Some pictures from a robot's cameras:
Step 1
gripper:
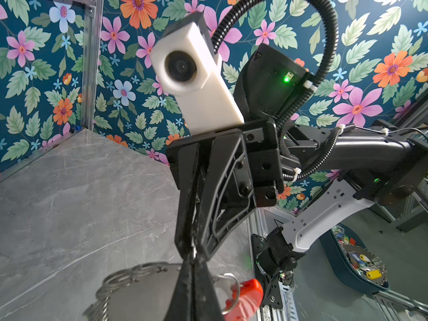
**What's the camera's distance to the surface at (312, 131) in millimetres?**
299mm

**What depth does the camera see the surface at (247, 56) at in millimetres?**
575mm

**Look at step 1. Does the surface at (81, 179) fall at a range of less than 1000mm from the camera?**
Yep

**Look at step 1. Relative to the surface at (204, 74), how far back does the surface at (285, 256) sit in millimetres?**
373mm

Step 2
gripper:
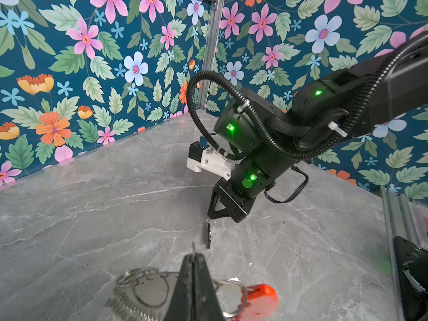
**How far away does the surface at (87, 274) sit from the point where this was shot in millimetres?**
265mm

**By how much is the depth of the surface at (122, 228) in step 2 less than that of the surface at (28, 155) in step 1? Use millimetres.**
145mm

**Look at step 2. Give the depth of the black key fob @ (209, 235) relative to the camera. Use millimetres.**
360mm

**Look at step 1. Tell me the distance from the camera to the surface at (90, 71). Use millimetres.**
589mm

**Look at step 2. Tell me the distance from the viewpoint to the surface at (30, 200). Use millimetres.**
330mm

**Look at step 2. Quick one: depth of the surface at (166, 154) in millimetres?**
536mm

